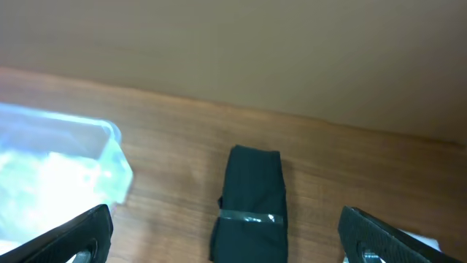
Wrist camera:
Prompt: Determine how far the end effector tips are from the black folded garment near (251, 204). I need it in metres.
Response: 0.291

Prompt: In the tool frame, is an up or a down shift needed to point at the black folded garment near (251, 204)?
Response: down

